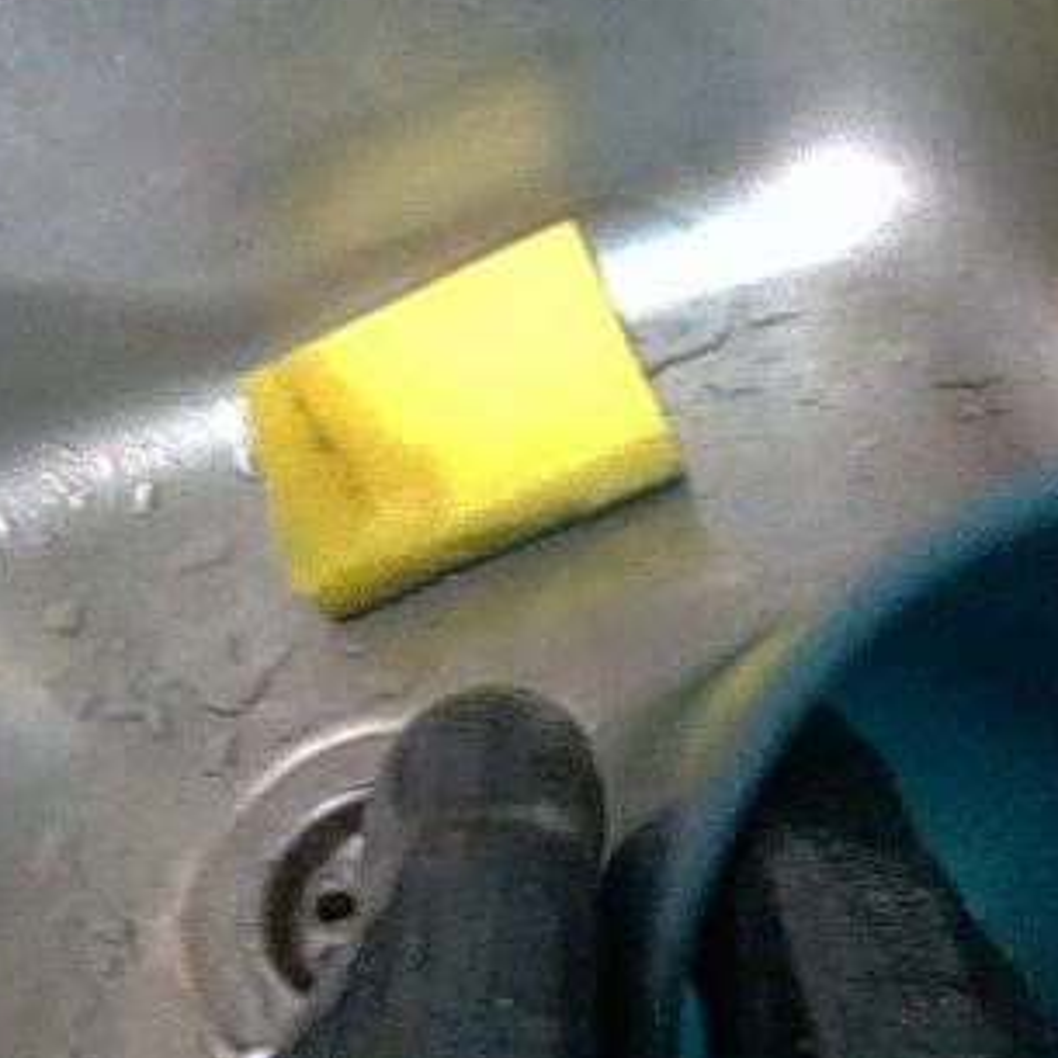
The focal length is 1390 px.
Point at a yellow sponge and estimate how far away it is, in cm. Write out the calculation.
Pixel: (480, 414)
Endpoints: (270, 499), (624, 347)
Apparent span = sqrt((624 - 270)^2 + (499 - 347)^2) = 385 px
Real span: about 9.0 cm
Depth = focal length * real span / apparent span = 1390 * 9.0 / 385 = 32.5 cm
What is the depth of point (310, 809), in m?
0.318
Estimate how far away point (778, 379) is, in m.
0.329
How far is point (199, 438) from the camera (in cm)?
36.6
